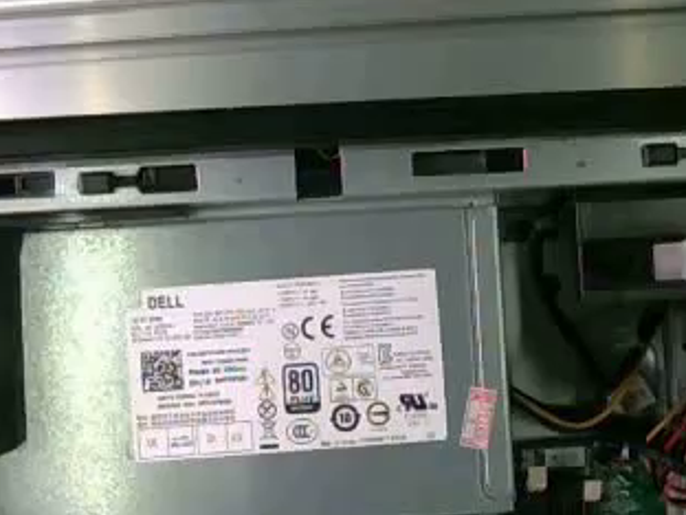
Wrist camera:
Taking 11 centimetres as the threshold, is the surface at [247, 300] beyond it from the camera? Yes.
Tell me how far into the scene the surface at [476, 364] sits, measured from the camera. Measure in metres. 0.216 metres.
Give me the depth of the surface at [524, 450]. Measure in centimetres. 35.4 centimetres.
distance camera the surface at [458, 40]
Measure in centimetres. 38.1 centimetres.
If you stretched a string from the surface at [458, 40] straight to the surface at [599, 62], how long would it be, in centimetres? 6.3 centimetres.
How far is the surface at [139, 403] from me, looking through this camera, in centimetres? 21.3 centimetres.
